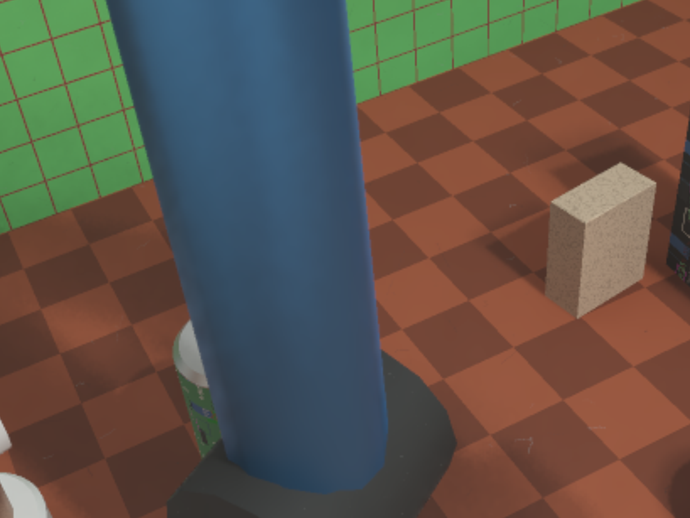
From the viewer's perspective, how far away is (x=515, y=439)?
62.5cm

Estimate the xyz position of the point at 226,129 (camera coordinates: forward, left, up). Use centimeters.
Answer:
(26.8, 3.1, 3.4)

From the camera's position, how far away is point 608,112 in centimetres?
88.1

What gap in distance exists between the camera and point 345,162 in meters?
0.30

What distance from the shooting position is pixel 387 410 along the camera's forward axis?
40.0cm

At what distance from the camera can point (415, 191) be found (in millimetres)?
822

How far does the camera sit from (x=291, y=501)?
0.37 meters

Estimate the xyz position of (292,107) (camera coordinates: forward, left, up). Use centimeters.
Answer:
(27.0, 1.4, 4.0)

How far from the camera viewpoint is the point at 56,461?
642 mm

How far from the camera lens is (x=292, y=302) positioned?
1.016 ft

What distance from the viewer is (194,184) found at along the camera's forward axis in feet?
0.93

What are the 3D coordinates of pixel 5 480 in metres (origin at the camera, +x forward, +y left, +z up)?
(0.589, 0.199, -0.129)
